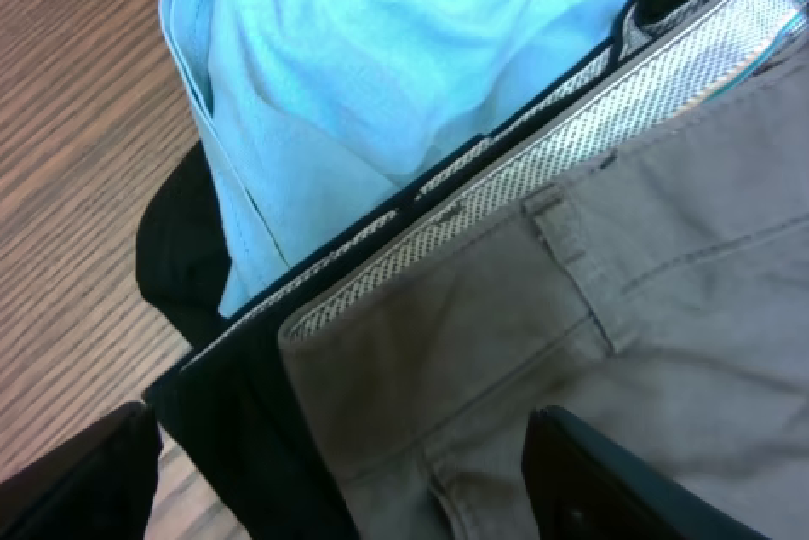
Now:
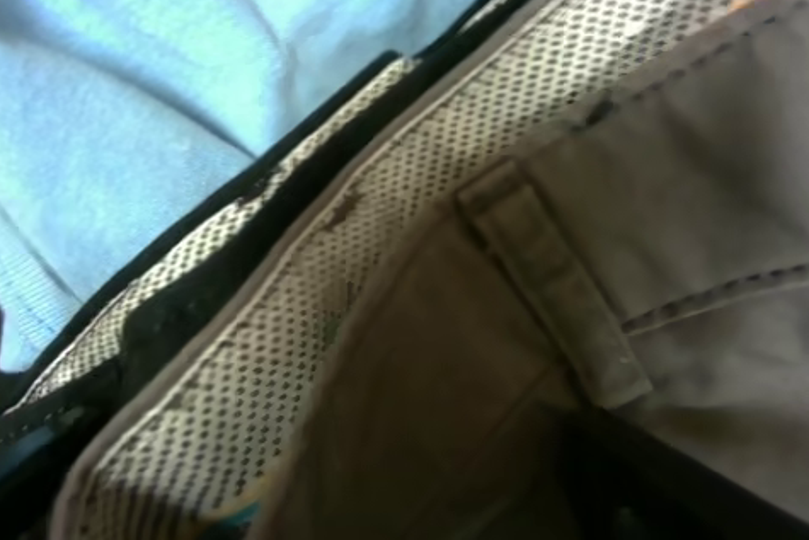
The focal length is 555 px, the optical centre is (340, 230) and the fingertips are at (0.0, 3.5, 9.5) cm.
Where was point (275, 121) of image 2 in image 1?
[417, 164]
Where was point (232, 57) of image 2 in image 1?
[395, 126]
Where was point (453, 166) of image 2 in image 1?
[520, 192]
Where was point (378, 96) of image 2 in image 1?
[477, 155]
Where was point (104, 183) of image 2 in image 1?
[320, 192]
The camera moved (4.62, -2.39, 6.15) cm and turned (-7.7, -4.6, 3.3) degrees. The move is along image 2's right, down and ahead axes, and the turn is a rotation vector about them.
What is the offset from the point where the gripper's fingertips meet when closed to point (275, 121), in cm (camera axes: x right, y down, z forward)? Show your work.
In image 1: (417, 164)
Lens distortion: small
With the camera's turn undone = (417, 164) rotated by (7.7, 4.6, -3.3) degrees = (459, 79)
Shift in x = 459 - 275 = 184 px
Pixels from centre = 459 - 340 = 119 px
Depth = (focal length * move right - pixels from centre * move ahead) / shift = (555 * 4.62 - 119 * 6.15) / 184 = (2564.1 - 731.85) / 184 = 1832.25 / 184 = 10.0 cm
Right of the camera = (x - centre x) * depth / focal length = (275 - 340) * 10.0 / 555 = -1.2 cm
Down from the camera = (y - centre y) * depth / focal length = (121 - 230) * 10.0 / 555 = -2.0 cm
From the fingertips = (right, down, depth) - fingertips = (-1.2, -2.0, 10.0) - (0.0, 3.5, 9.5) = (-1.2, -5.5, 0.5) cm
Between the fingers? no
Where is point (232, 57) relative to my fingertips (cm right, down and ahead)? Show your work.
In image 1: (395, 126)
Lens distortion: small
With the camera's turn undone = (395, 126) rotated by (7.7, 4.6, -3.3) degrees = (435, 40)
Shift in x = 435 - 232 = 203 px
Pixels from centre = 435 - 340 = 95 px
Depth = (focal length * move right - pixels from centre * move ahead) / shift = (555 * 4.62 - 95 * 6.15) / 203 = (2564.1 - 584.25) / 203 = 1979.85 / 203 = 9.8 cm
Right of the camera = (x - centre x) * depth / focal length = (232 - 340) * 9.8 / 555 = -1.9 cm
Down from the camera = (y - centre y) * depth / focal length = (57 - 230) * 9.8 / 555 = -3.1 cm
From the fingertips = (right, down, depth) - fingertips = (-1.9, -3.1, 9.8) - (0.0, 3.5, 9.5) = (-1.9, -6.6, 0.3) cm
Between the fingers? no
